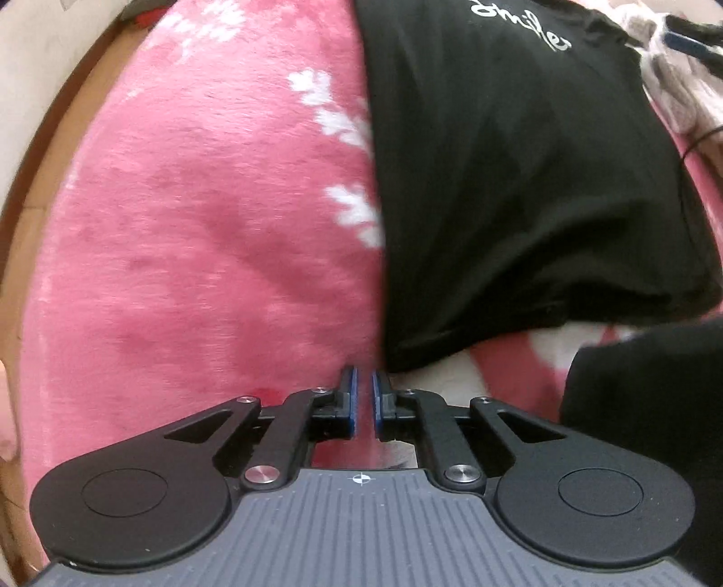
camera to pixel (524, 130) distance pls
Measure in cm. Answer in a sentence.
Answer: Relative to the camera, pixel (524, 130) sits at a depth of 20.8 centimeters.
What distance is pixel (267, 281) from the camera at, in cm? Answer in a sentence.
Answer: The distance between the lens and pixel (267, 281) is 15.2 centimeters.
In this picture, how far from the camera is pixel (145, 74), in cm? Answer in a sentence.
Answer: In this image, the depth of pixel (145, 74) is roughly 16.9 centimeters.
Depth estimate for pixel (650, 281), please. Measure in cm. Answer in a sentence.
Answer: Along the camera's viewing axis, pixel (650, 281) is 21.2 centimeters out.
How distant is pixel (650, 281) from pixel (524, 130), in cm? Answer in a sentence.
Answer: distance from pixel (524, 130) to pixel (650, 281) is roughly 16.8 centimeters
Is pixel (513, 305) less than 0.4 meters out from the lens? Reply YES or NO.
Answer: YES.
